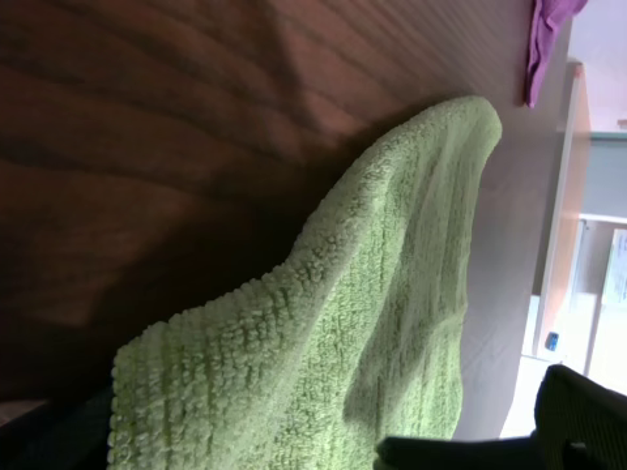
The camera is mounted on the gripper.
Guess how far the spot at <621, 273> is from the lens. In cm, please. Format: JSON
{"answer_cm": 282.9}

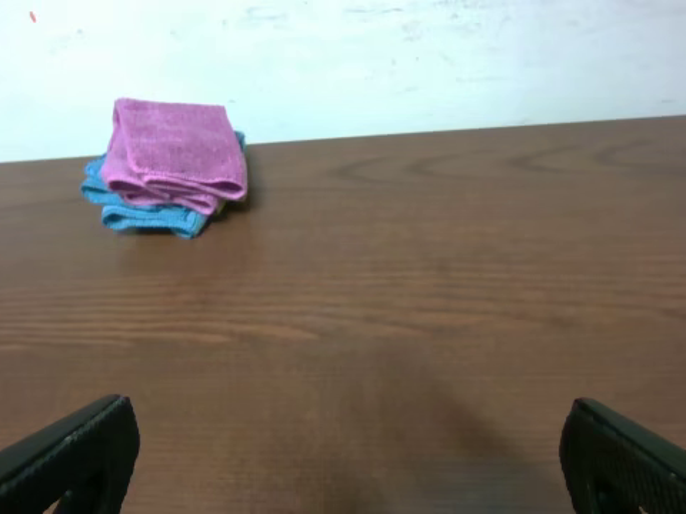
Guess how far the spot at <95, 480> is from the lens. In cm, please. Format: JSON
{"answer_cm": 8.2}

